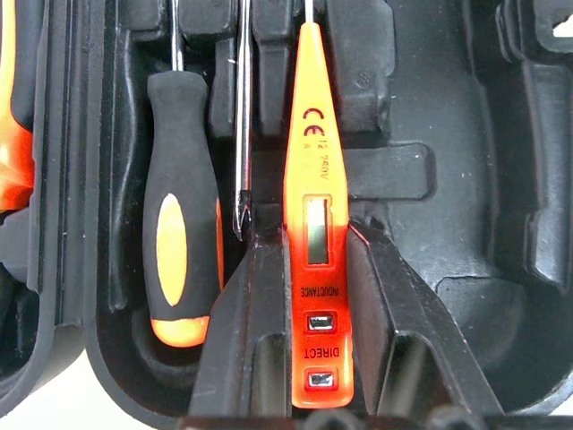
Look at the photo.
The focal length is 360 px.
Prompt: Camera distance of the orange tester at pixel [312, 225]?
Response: Around 9.1 cm.

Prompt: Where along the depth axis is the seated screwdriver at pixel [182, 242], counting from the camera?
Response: Around 10.0 cm.

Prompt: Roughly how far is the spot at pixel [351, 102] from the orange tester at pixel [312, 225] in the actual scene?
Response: Around 3.7 cm.

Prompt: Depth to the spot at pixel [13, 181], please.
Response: Around 10.4 cm.

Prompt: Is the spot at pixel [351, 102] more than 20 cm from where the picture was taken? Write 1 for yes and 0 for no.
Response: 0

